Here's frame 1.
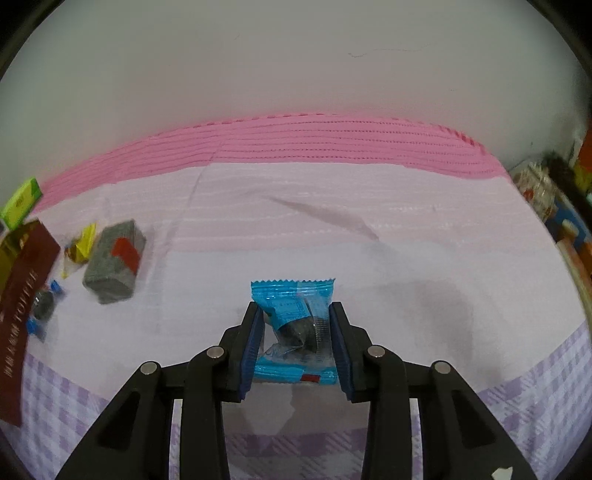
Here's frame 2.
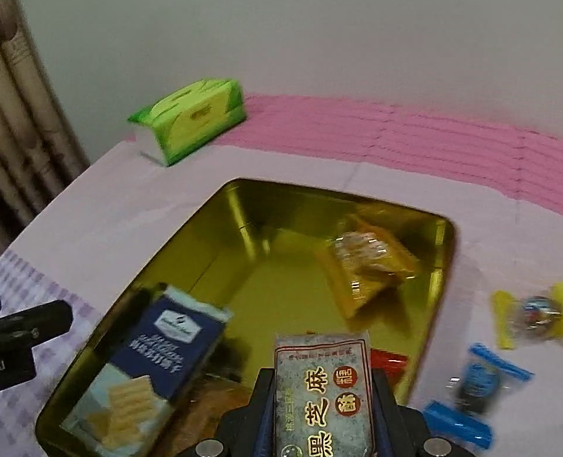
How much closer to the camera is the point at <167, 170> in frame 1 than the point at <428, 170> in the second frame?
8.7 centimeters
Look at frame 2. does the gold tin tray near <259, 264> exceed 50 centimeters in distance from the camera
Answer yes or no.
no
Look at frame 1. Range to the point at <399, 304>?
12.6 centimeters
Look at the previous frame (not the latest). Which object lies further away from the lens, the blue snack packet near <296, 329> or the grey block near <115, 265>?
the grey block
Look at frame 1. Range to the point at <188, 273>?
14.3 centimeters
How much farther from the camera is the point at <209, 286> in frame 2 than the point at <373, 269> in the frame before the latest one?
12.3 centimeters
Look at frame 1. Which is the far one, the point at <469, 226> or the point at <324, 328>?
the point at <469, 226>
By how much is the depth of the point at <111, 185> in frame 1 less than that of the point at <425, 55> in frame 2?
14.1 centimeters
